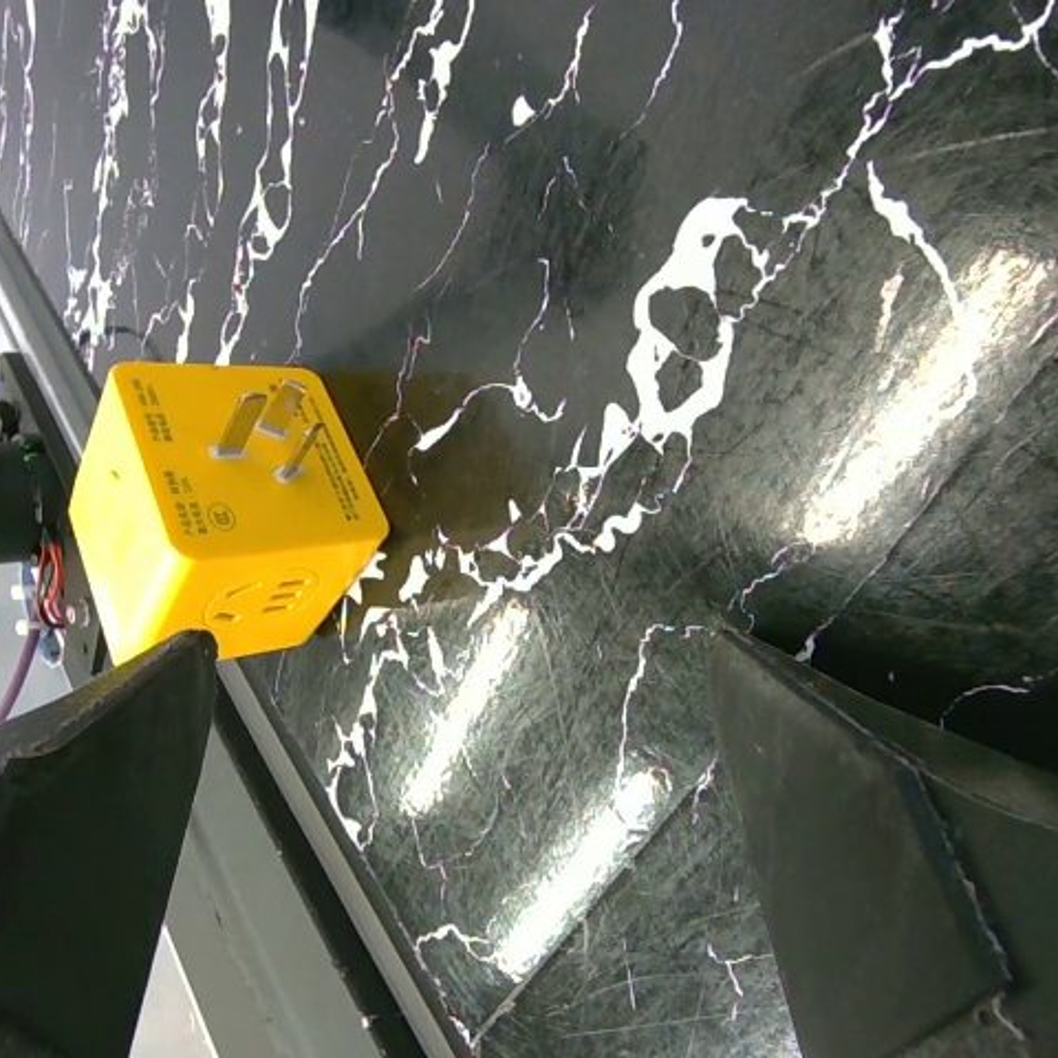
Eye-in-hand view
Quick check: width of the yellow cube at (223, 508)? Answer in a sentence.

The breadth of the yellow cube at (223, 508) is about 3.4 in.

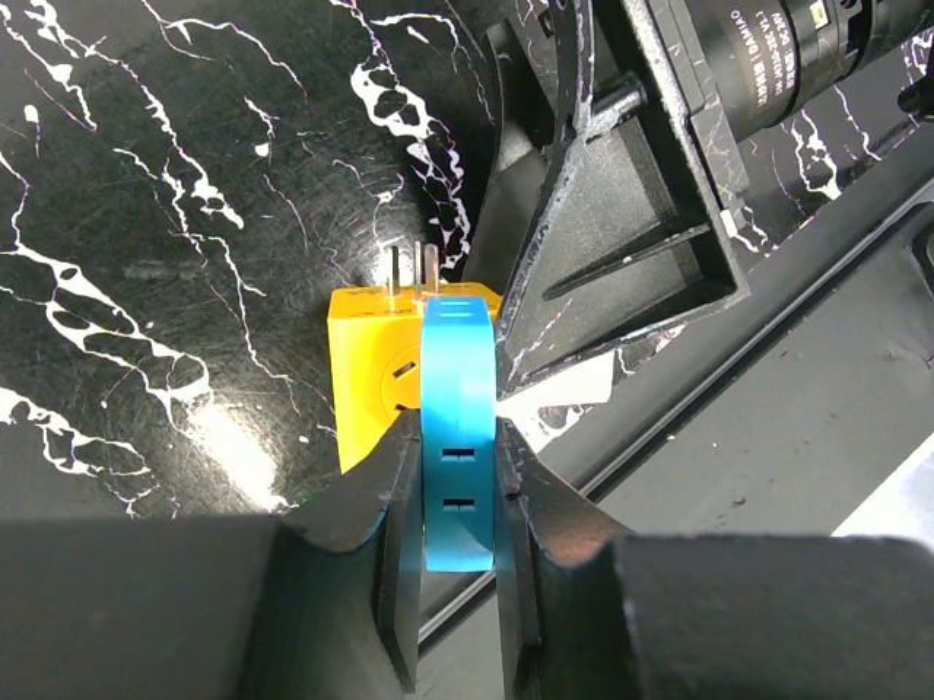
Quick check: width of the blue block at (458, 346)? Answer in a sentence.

The breadth of the blue block at (458, 346) is about 0.6 in.

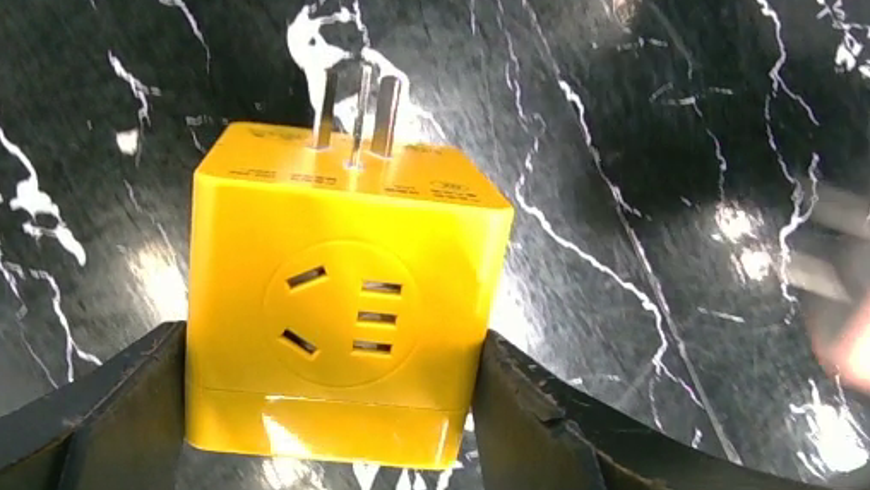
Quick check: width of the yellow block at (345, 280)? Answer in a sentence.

The breadth of the yellow block at (345, 280) is about 2.3 in.

